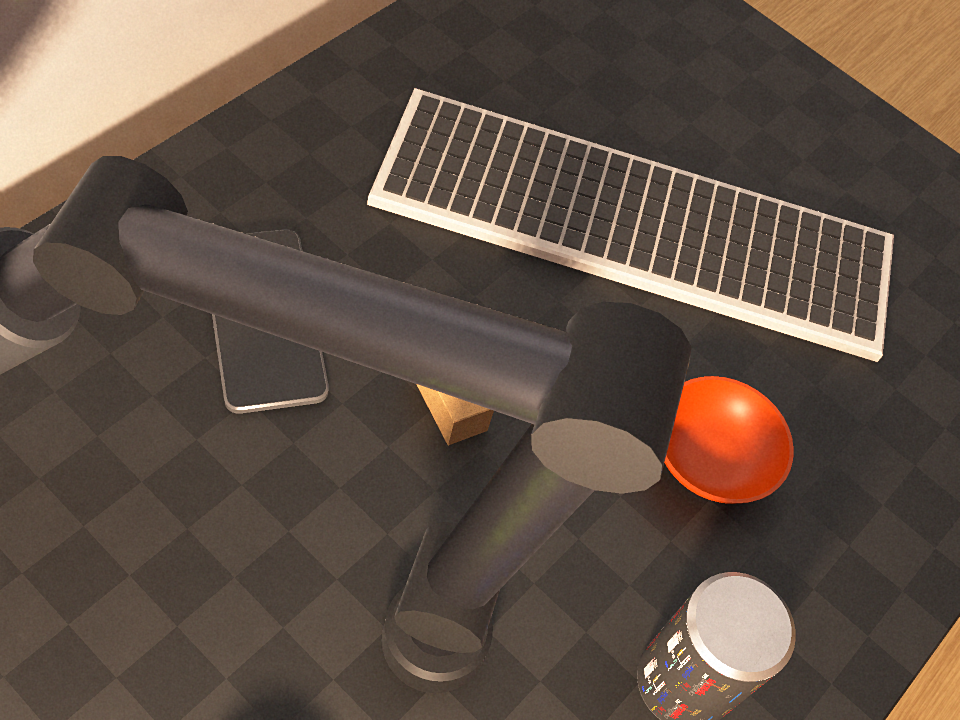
Query: For this image, is the camera closer to the surface at (684, 320) or not, when compared with the can located at (716, 649)?
Result: no
Query: Work out how far the keyboard located at (639, 223) is from the camera's viewpoint. Use inches. Digits only.
Result: 38.2
Query: distance from camera to the bowl located at (728, 441), in inches? Digits only.
Result: 34.8
Query: Tell me the distance from the viewpoint to the surface at (227, 546). Use inches. Digits only.
Result: 31.1
Query: Checking: how far is the surface at (523, 183) from my camera right now, in inches? Digits only.
Result: 38.2
